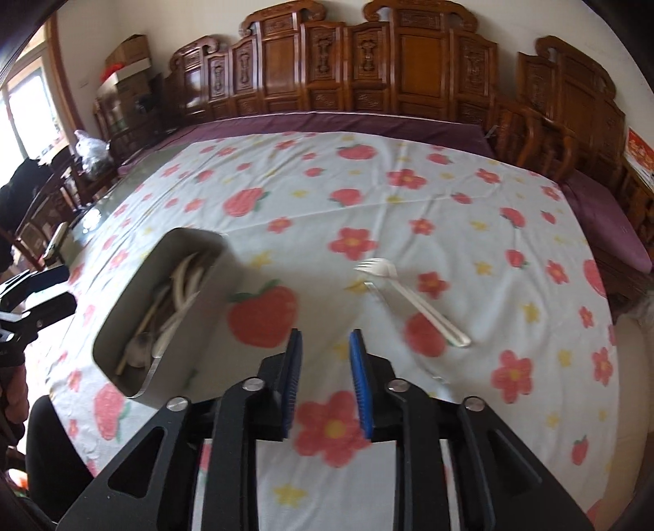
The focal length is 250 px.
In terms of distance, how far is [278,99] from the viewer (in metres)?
1.09

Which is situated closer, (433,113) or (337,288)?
(337,288)

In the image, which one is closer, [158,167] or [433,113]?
[158,167]

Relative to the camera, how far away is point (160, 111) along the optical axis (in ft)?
4.16

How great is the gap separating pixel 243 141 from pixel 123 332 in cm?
57.3

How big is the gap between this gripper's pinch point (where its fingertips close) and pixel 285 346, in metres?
0.12

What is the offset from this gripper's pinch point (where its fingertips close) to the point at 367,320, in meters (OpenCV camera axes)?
(0.041, 0.008, 0.117)

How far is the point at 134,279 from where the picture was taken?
250mm

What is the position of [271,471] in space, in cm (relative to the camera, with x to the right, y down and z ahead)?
(-4.6, 16.7, 16.4)

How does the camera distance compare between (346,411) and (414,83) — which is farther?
(414,83)

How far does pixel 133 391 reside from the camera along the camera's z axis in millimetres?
208

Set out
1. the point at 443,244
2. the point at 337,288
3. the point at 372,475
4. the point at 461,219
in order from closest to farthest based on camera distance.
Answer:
the point at 372,475, the point at 337,288, the point at 443,244, the point at 461,219

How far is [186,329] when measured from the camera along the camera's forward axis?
0.693ft

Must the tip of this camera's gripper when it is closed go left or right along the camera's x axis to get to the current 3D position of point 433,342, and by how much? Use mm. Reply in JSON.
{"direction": "right", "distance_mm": 103}

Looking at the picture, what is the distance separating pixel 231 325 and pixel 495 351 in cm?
28.0

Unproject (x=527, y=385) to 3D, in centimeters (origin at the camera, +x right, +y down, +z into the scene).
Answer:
(20.2, 11.0, 17.4)

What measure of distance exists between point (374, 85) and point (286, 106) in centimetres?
48.3

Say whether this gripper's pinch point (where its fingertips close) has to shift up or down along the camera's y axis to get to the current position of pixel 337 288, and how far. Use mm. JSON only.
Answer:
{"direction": "up", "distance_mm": 22}

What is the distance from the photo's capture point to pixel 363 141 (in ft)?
1.65

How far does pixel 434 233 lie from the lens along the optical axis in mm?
309

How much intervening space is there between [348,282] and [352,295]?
0.02m

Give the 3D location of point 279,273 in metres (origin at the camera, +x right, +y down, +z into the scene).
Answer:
(-0.054, -0.002, 0.294)

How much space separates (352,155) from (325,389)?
43.0cm

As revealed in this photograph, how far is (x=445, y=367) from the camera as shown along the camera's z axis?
20.5 centimetres

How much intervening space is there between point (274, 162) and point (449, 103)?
35.29 inches

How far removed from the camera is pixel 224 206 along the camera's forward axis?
0.40 m

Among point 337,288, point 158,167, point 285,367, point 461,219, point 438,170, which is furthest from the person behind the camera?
point 158,167
